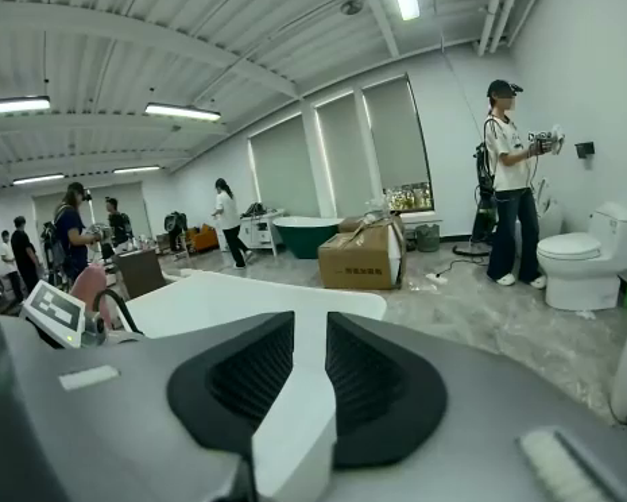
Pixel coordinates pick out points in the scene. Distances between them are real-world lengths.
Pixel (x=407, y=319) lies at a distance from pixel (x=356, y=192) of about 7 ft.
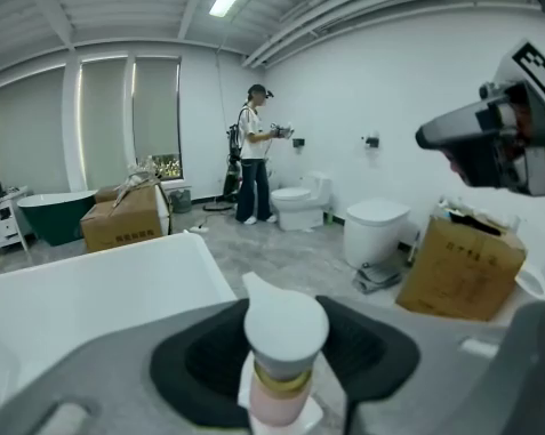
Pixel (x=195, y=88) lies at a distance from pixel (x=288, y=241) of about 9 ft.
